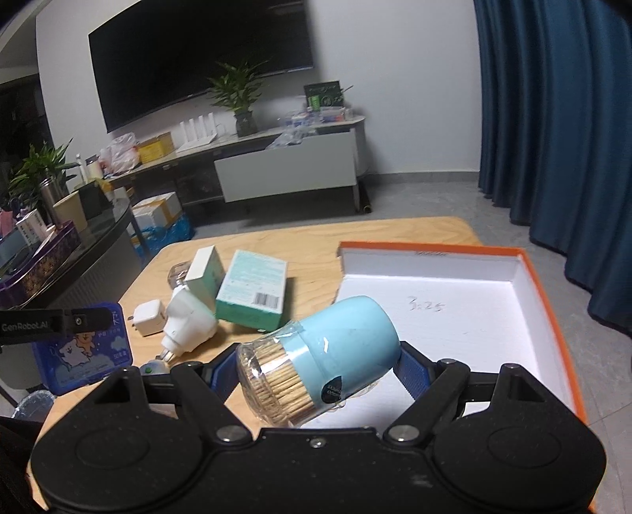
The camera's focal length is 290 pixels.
Which of pixel 283,241 and pixel 489,348 is the camera farther from? Answer: pixel 283,241
Pixel 161,53 is how far from the camera? Answer: 114.5 centimetres
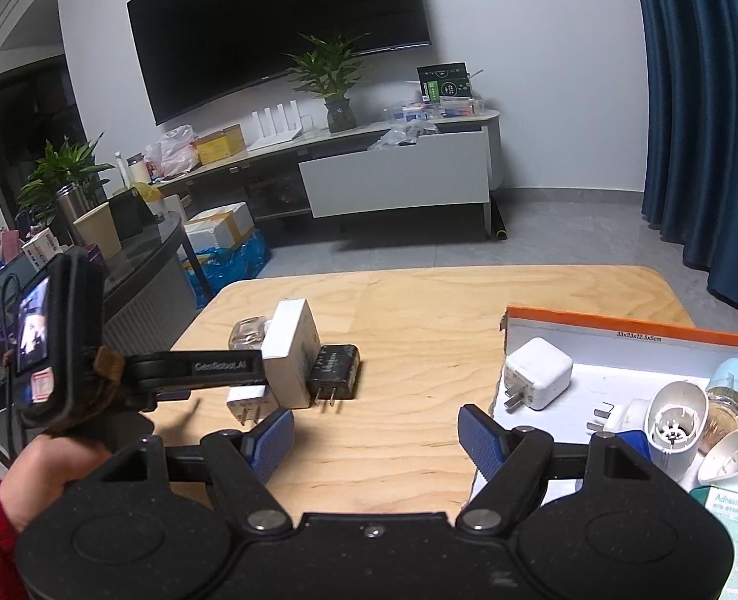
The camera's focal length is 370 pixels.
Which of pixel 567,487 and pixel 445,76 is the camera farther from? Answer: pixel 445,76
Pixel 404,136 is how far from the camera? Answer: 111.9 centimetres
